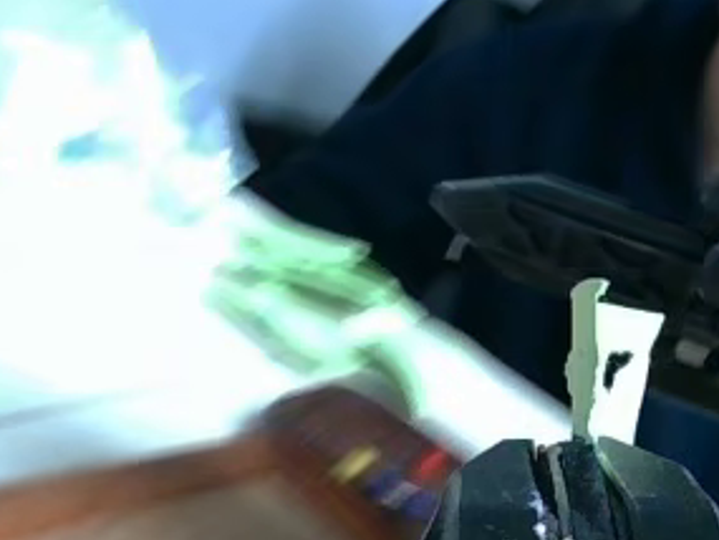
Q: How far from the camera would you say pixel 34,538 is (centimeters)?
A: 25
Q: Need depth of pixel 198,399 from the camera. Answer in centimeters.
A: 40
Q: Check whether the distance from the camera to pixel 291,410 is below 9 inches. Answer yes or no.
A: no
